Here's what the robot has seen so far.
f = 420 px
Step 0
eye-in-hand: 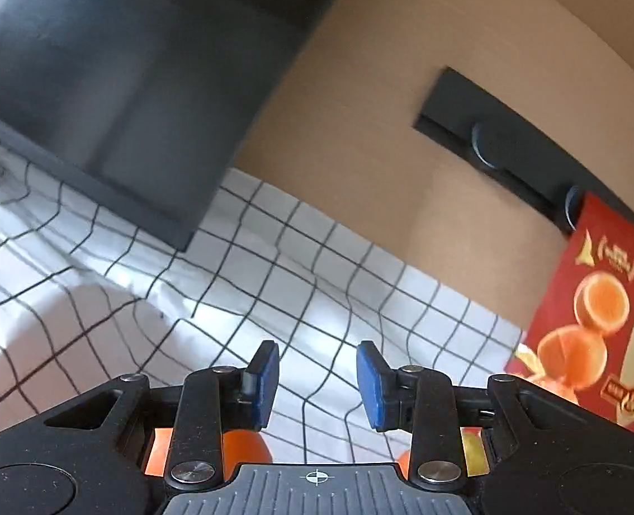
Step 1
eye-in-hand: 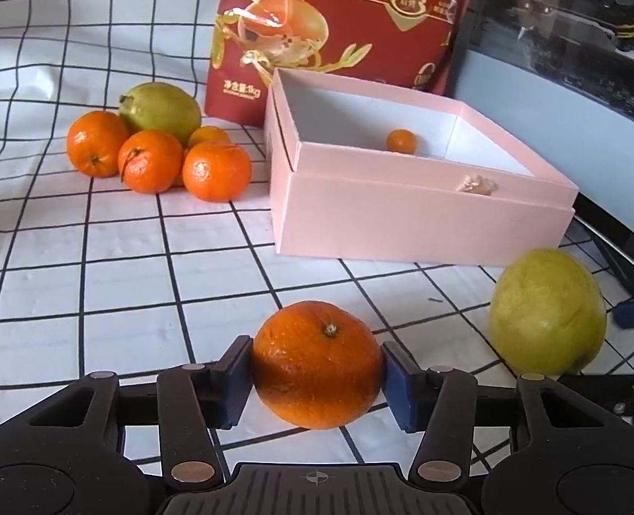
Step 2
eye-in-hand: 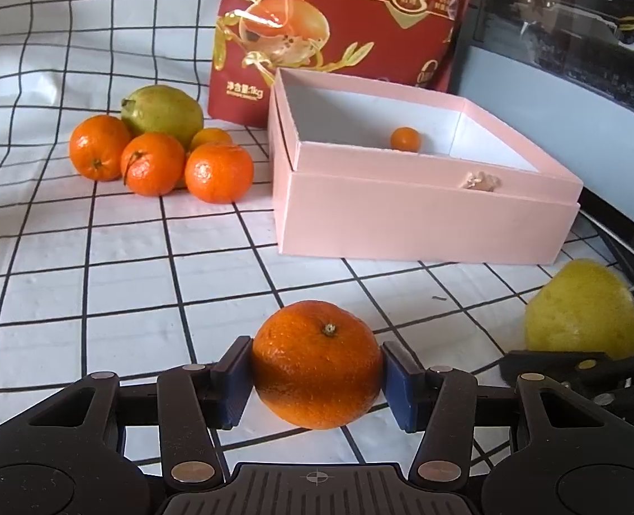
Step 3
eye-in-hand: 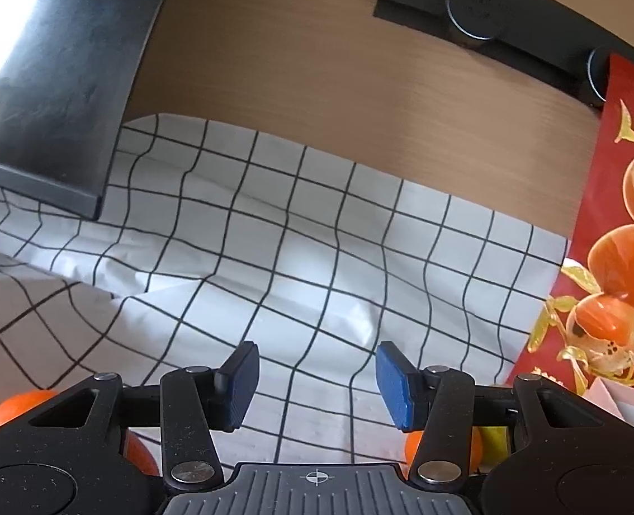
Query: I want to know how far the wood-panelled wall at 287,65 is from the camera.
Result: Roughly 35.7 cm.
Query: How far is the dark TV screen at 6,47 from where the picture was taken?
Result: Roughly 23.1 cm.
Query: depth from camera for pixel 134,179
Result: Roughly 33.6 cm.
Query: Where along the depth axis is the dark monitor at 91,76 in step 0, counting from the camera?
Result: Roughly 30.1 cm.
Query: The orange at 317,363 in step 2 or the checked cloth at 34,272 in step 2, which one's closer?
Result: The orange.
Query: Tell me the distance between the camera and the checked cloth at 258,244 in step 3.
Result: Roughly 33.9 cm.
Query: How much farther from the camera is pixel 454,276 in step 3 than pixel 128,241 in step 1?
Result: 17.3 cm.
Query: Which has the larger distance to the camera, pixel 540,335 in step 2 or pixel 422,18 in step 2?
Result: Pixel 422,18 in step 2.
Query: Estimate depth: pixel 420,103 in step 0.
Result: Roughly 45.4 cm.
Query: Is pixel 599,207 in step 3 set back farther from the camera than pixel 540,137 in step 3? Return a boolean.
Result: False
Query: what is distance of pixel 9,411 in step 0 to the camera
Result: Roughly 15.4 cm.
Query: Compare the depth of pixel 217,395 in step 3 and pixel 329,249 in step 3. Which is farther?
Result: Pixel 329,249 in step 3.
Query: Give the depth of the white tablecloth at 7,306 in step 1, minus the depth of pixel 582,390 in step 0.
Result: -23.6 cm.
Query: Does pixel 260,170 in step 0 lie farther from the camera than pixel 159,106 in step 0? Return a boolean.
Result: True
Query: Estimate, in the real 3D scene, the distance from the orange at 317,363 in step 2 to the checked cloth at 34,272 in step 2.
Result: Roughly 16.7 cm.
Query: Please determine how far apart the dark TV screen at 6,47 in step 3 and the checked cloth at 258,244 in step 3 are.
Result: Roughly 27.1 cm.
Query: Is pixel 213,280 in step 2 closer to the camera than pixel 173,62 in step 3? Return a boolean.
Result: True
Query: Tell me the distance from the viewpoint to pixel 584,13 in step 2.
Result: Roughly 30.9 cm.
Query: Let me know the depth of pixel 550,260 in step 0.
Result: Roughly 48.9 cm.
